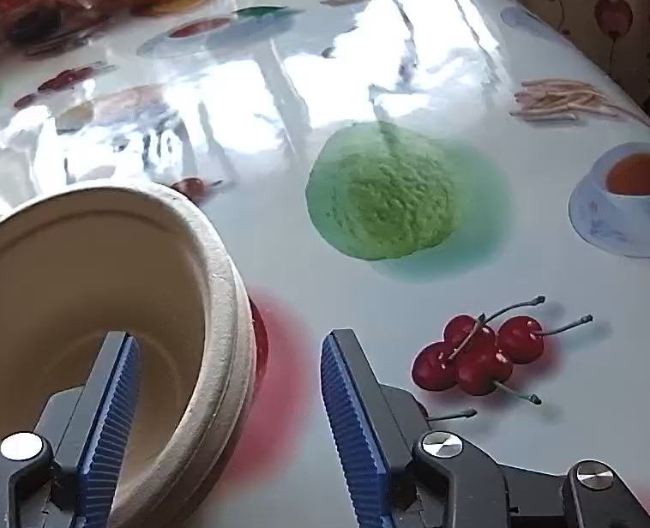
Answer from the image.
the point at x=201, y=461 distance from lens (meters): 0.109
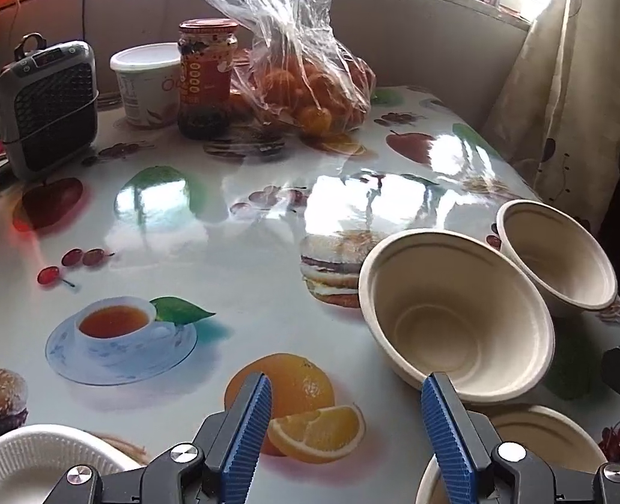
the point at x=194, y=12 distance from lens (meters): 0.512
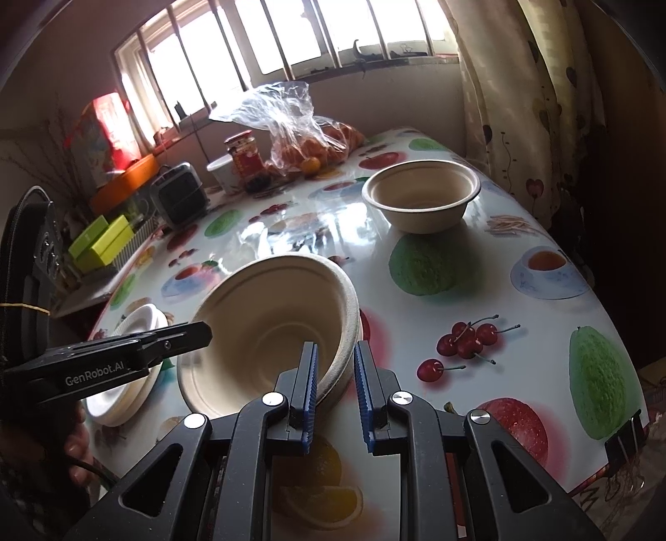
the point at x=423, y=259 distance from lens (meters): 0.239
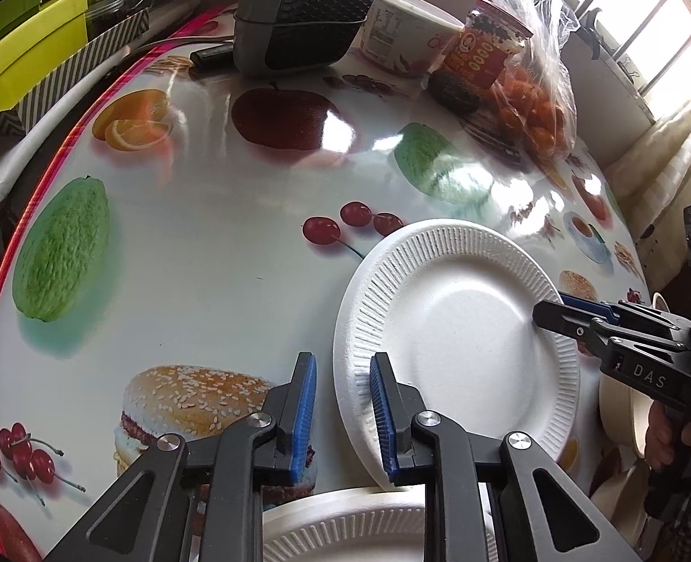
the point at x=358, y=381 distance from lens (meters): 0.123
